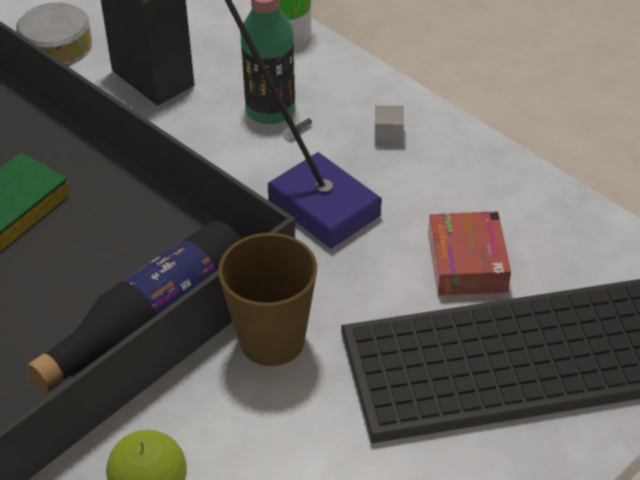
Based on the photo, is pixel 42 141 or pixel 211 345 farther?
pixel 42 141

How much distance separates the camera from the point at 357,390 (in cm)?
116.0

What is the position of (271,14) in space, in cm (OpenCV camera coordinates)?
(-5.0, -23.4, 134.1)

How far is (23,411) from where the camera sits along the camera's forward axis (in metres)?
1.153

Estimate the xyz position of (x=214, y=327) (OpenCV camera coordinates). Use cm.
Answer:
(-9.9, 8.2, 120.8)

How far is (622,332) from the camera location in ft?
3.915

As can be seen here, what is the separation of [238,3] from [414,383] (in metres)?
0.628

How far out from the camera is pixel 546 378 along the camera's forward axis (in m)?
1.156

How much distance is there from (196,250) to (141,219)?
141mm

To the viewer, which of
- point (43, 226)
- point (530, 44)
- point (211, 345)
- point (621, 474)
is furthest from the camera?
point (530, 44)

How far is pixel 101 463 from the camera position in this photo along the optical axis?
1.117 metres

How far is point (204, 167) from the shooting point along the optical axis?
1.279m

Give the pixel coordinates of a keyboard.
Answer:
[496,360]

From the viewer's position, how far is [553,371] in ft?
3.807

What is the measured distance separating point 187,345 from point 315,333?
121mm

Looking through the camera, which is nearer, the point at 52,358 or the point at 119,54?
the point at 52,358

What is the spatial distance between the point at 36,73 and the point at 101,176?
16.1 cm

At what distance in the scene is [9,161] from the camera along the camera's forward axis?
1.346 meters
